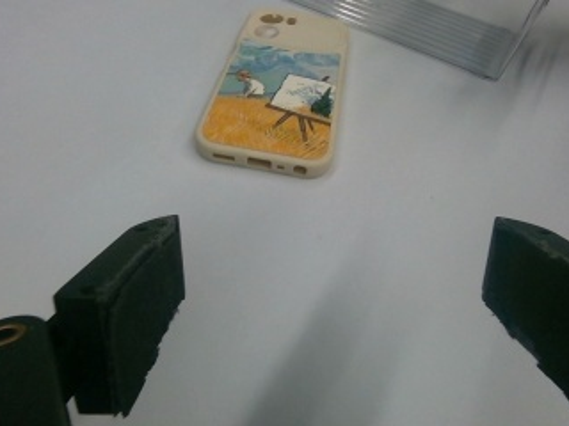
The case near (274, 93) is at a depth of 24 centimetres.
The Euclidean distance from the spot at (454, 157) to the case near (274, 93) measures 12 centimetres.
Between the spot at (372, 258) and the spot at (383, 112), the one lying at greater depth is the spot at (383, 112).
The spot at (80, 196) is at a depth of 20 centimetres.
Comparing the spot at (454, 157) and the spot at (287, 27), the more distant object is the spot at (287, 27).
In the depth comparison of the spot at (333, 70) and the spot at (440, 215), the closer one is the spot at (440, 215).
